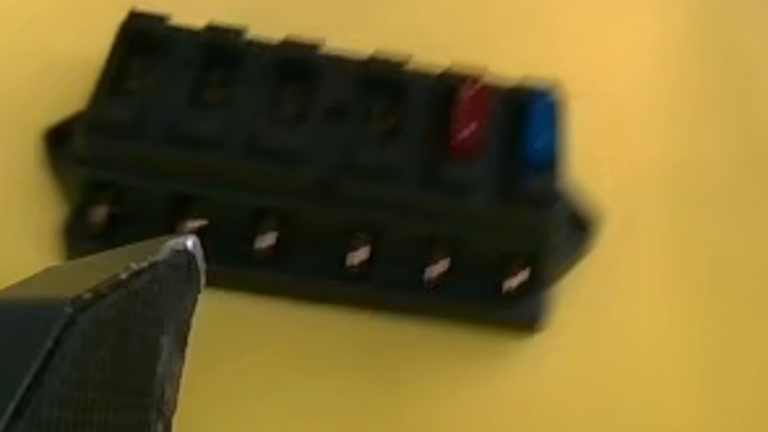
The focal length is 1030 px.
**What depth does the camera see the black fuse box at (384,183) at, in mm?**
Looks like 173 mm.

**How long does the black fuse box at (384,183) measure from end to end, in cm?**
It comes to about 10.2 cm.

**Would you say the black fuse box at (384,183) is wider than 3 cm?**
Yep

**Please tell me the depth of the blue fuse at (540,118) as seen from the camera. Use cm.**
It's about 18.6 cm away.

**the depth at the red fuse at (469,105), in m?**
Depth: 0.184 m.

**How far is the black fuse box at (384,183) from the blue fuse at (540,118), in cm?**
roughly 3.2 cm

